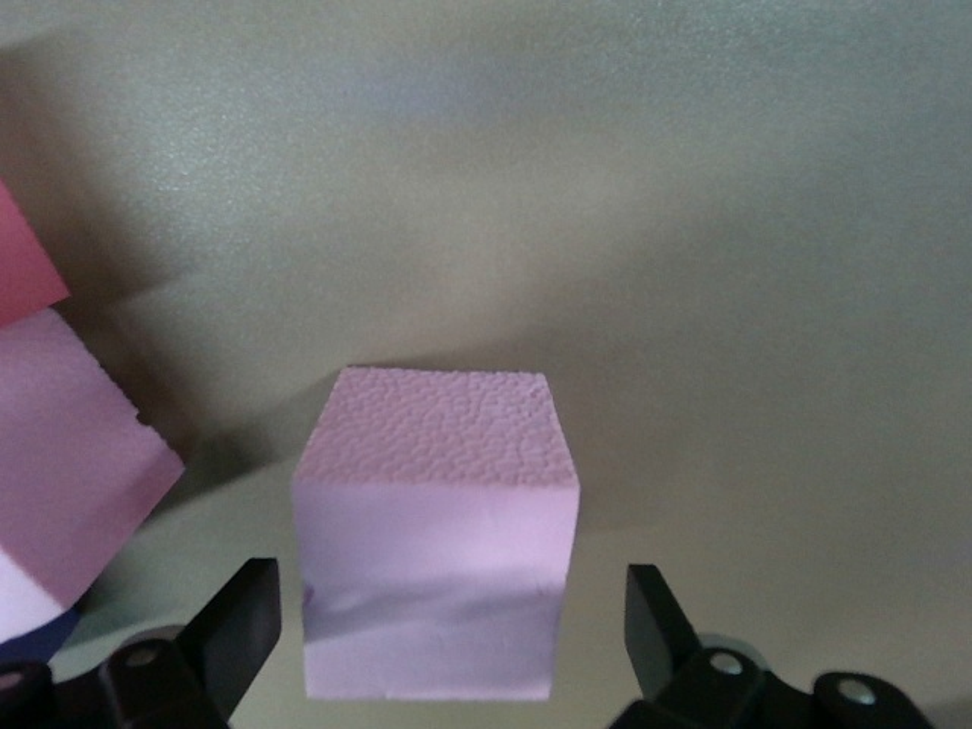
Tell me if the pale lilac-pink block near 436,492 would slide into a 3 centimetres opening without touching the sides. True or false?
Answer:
False
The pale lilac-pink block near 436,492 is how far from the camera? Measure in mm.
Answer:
It's about 123 millimetres away.
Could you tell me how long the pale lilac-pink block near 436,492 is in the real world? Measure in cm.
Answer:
8.3 centimetres.
